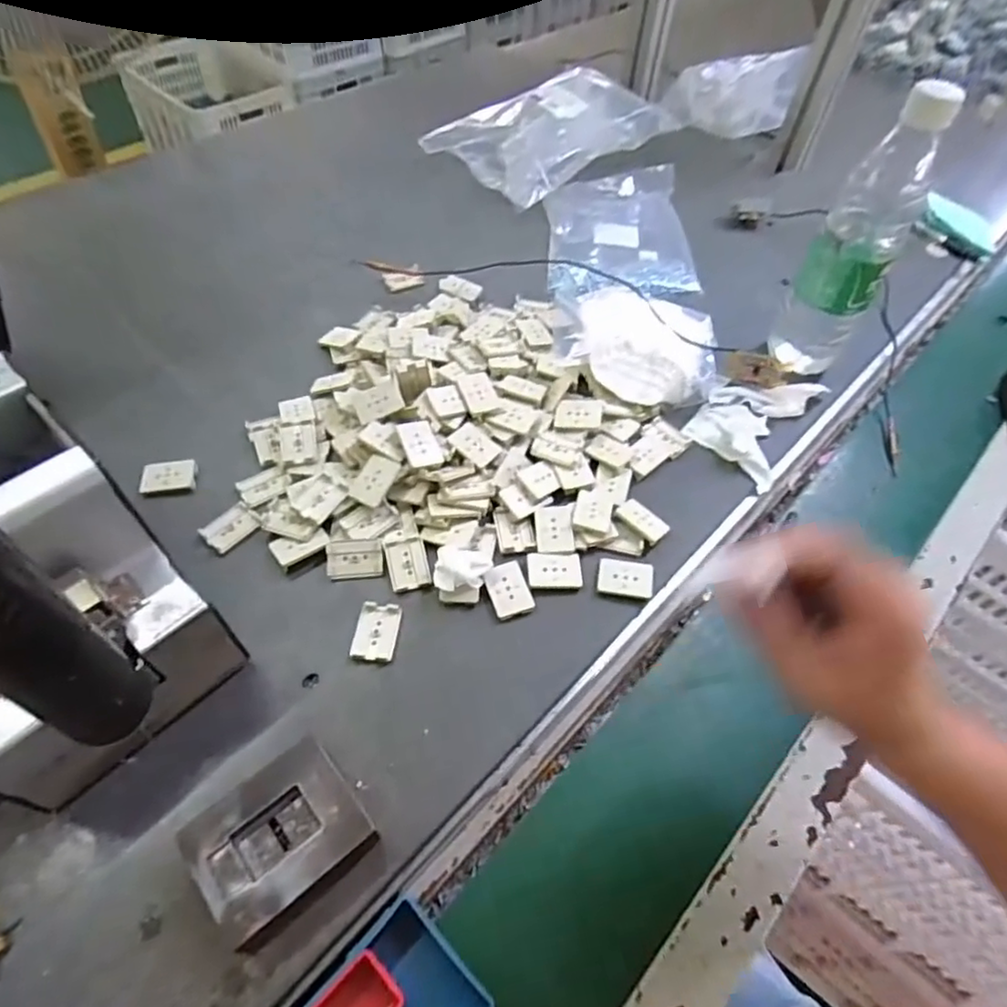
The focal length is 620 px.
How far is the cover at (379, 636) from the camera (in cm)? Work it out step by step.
Opposite edges: (382, 604), (369, 662)
True span: about 4.0 cm
Span in pixels = sqrt((382 - 369)^2 + (662 - 604)^2) = 59 px
Depth = focal length * true span / span in pixels = 620 * 4.0 / 59 = 42.0 cm
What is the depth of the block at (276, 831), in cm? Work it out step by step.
Opposite edges: (201, 896), (351, 787)
True span: about 9.8 cm
Span in pixels = sqrt((351 - 201)^2 + (896 - 787)^2) = 185 px
Depth = focal length * true span / span in pixels = 620 * 9.8 / 185 = 32.8 cm
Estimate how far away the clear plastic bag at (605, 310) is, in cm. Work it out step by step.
Opposite edges: (602, 177), (658, 406)
True span: about 23.8 cm
Span in pixels = sqrt((658 - 602)^2 + (406 - 177)^2) = 236 px
Depth = focal length * true span / span in pixels = 620 * 23.8 / 236 = 62.5 cm
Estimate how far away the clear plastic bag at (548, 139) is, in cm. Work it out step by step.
Opposite edges: (419, 144), (678, 123)
True span: about 31.8 cm
Span in pixels = sqrt((678 - 419)^2 + (144 - 123)^2) = 260 px
Depth = focal length * true span / span in pixels = 620 * 31.8 / 260 = 75.8 cm
